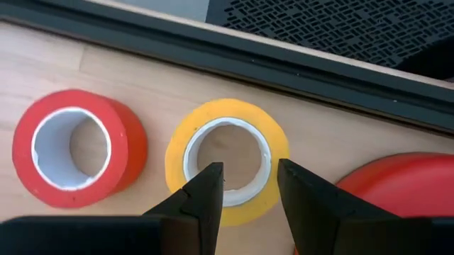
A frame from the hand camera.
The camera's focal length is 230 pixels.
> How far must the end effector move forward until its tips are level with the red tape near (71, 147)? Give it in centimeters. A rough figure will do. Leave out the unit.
3
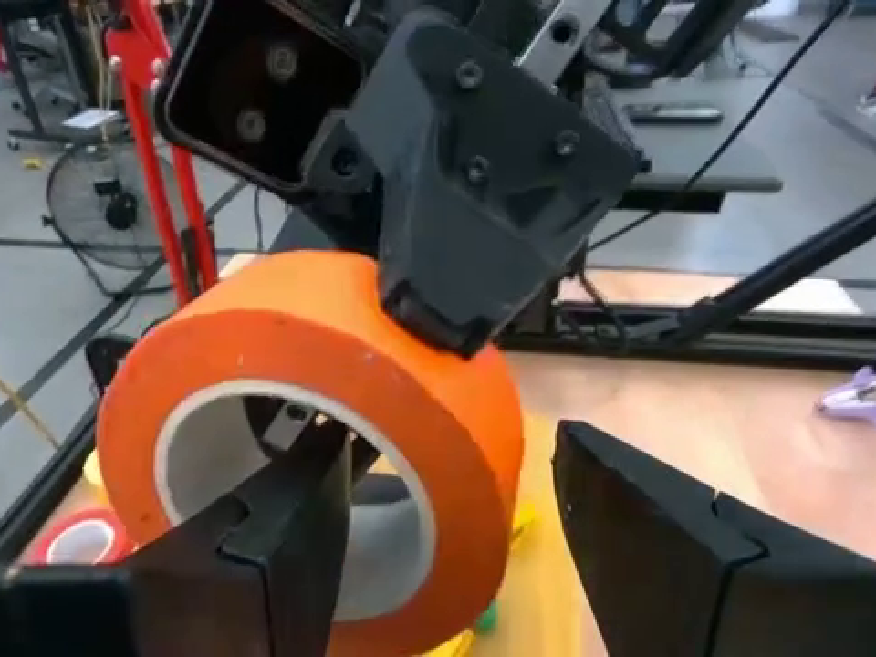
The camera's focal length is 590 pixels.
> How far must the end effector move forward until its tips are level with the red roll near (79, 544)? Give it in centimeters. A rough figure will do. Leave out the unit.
23
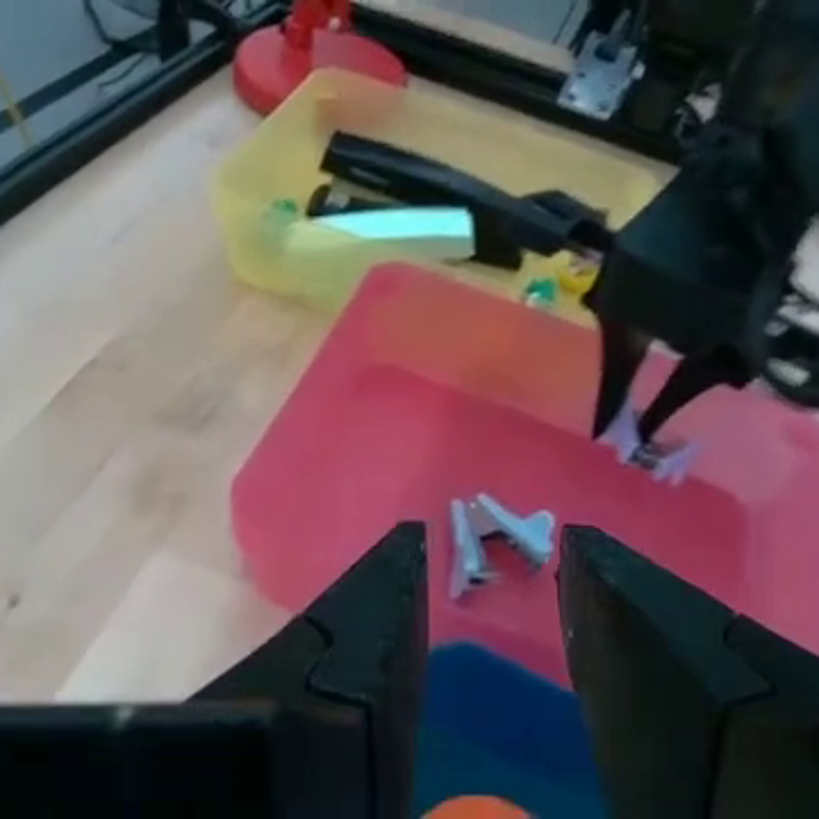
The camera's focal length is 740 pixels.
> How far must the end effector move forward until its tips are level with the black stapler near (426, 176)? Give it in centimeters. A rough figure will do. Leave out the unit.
41
